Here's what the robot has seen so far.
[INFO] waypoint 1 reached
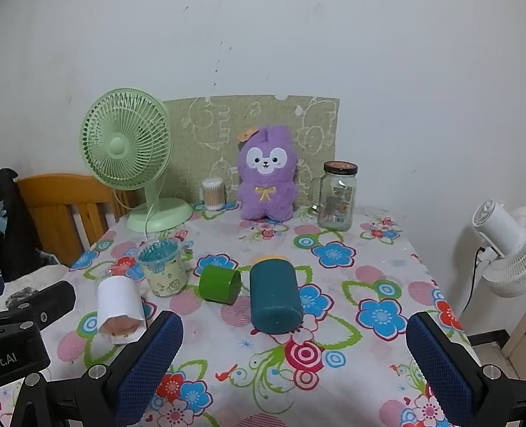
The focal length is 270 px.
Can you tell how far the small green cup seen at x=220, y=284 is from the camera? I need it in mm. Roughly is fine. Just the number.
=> 362
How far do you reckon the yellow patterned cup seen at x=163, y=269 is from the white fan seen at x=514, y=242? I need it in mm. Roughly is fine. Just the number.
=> 810
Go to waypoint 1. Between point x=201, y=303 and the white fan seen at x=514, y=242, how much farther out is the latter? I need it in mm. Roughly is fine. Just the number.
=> 93
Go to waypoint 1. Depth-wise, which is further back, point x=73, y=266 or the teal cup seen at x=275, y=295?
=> point x=73, y=266
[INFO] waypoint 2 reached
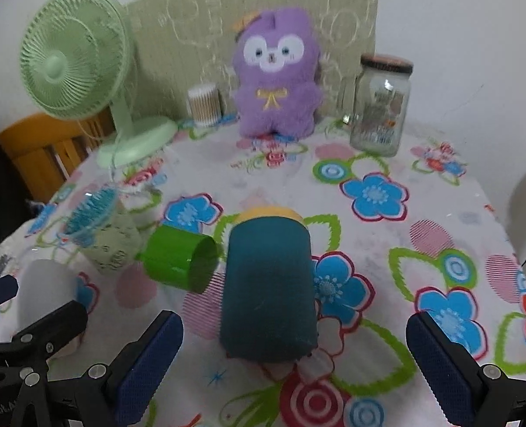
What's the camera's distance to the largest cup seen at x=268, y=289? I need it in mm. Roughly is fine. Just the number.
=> 164
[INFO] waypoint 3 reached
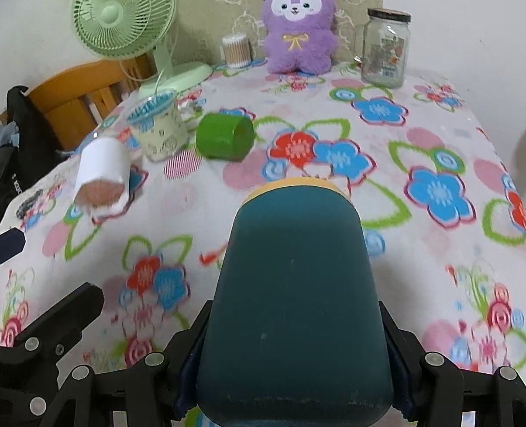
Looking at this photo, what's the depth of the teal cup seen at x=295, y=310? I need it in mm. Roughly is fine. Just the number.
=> 77
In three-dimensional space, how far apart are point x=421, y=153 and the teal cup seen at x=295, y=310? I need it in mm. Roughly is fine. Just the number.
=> 284
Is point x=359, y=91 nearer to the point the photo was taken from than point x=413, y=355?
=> nope
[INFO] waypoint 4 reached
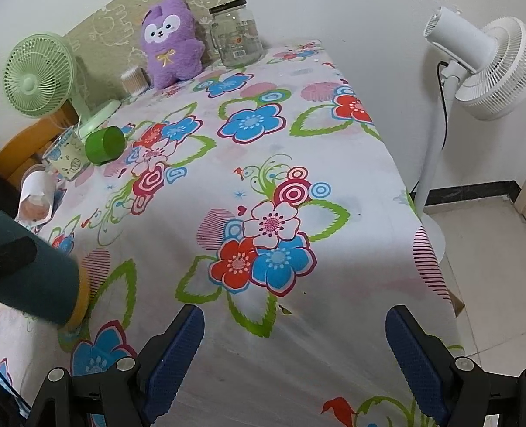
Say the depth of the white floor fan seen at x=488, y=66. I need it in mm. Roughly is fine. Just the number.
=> 343
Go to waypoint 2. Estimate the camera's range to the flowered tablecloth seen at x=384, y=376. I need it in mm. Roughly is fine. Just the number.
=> 153
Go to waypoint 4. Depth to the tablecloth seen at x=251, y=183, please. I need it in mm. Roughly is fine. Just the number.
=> 226
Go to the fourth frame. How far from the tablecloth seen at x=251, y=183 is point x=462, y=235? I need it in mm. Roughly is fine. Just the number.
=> 1016
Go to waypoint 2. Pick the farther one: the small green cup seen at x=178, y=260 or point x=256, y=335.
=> small green cup seen at x=178, y=260
